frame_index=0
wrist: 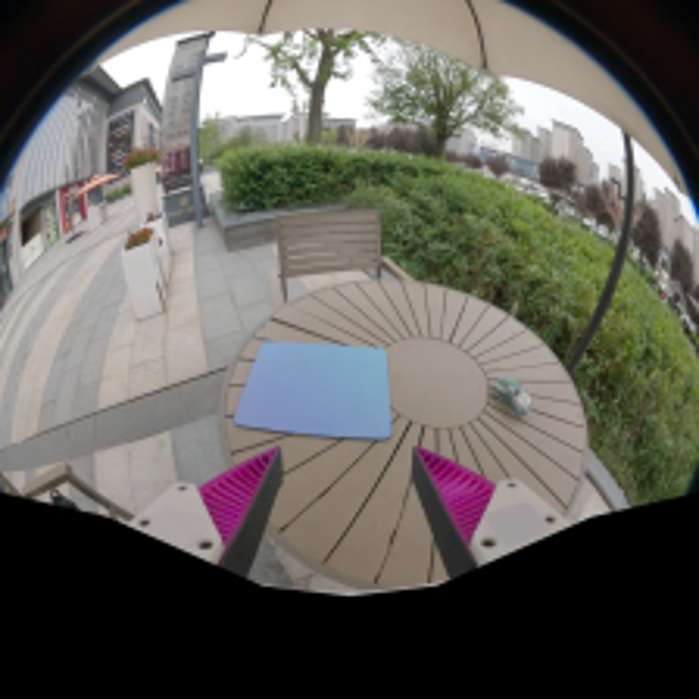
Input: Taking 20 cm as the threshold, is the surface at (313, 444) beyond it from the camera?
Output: Yes
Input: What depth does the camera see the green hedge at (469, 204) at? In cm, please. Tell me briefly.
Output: About 247.6 cm.
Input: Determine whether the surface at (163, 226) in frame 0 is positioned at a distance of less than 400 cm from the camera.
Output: Yes
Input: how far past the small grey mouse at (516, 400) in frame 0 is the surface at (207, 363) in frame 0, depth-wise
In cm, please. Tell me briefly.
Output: 106.6 cm more distance.
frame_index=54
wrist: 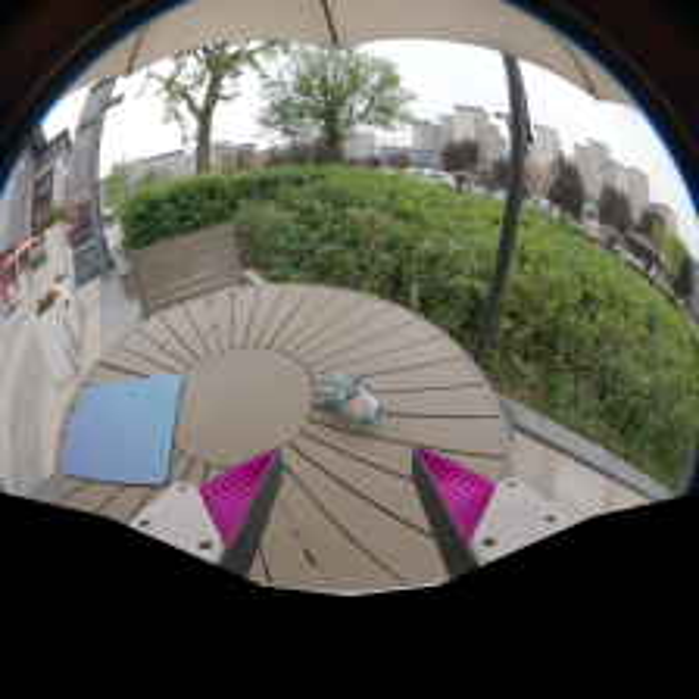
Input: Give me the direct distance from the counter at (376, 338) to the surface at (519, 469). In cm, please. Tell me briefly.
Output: Roughly 115.7 cm.
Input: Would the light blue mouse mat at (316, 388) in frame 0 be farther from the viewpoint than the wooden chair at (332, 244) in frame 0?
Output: No
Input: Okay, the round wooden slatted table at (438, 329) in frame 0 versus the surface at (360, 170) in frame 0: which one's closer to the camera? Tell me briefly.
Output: Pretty sure it's the round wooden slatted table at (438, 329) in frame 0.
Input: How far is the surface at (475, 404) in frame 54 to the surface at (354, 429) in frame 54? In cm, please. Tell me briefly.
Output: Roughly 19.0 cm.
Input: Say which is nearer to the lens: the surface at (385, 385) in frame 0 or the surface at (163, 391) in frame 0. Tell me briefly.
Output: The surface at (385, 385) in frame 0.
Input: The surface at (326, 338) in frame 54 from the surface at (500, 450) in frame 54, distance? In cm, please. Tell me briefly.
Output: About 35.3 cm, straight-line.
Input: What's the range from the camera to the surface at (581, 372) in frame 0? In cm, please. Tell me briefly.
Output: Roughly 121.2 cm from the viewpoint.
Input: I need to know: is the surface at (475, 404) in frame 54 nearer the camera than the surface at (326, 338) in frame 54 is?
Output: Yes
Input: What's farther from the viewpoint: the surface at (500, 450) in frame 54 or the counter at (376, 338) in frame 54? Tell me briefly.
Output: The counter at (376, 338) in frame 54, it's more distant.
